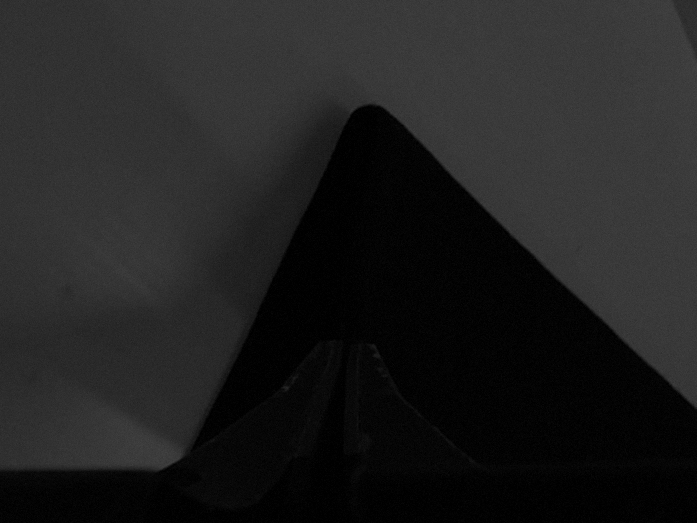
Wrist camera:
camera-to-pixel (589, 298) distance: 327 millimetres
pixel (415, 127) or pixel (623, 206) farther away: pixel (623, 206)
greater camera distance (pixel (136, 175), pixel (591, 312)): pixel (591, 312)
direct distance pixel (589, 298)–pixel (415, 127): 141 millimetres
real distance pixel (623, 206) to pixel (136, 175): 262 millimetres
